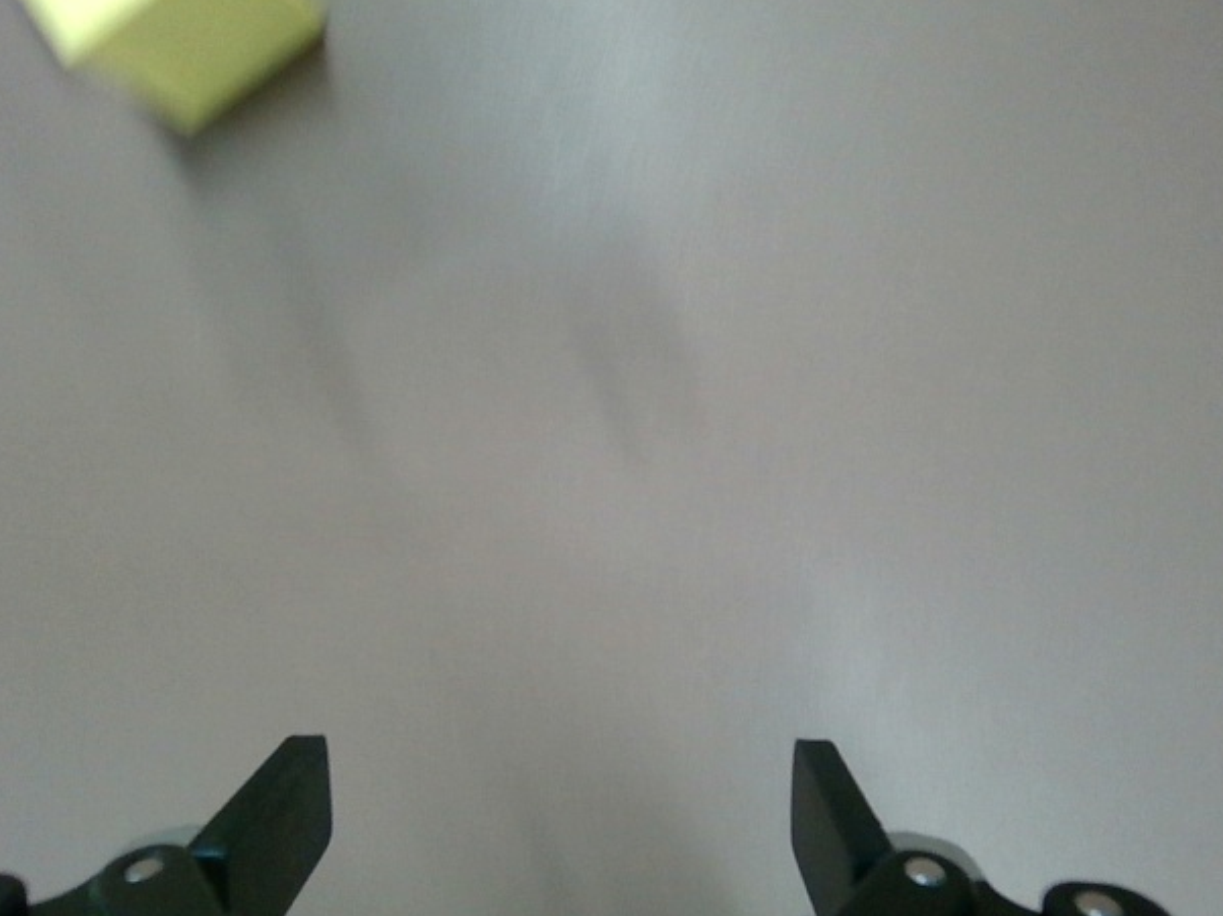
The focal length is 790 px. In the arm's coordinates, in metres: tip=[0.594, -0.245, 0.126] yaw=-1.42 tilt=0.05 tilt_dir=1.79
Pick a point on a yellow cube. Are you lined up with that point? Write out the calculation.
Yellow cube: at (189, 51)
Where the gripper would land: (601, 620)
Offset right in the image ≈ -0.126 m
Offset up in the image ≈ 0.196 m
Image right, in the arm's axes = (cos(yaw), sin(yaw)) = (cos(-1.42), sin(-1.42)) = (0.150, -0.989)
Image up, in the arm's axes = (-sin(yaw), cos(yaw)) = (0.989, 0.150)
Move = offset right · image right + offset up · image up = -0.126 · (0.150, -0.989) + 0.196 · (0.989, 0.150) = (0.175, 0.154) m
Target = tip + move = (0.594, -0.245) + (0.175, 0.154) = (0.769, -0.091) m
Length of the move = √(0.175² + 0.154²) = 0.233 m
Lined up (within 0.02 m)? 0.233 ≥ 0.02, so no
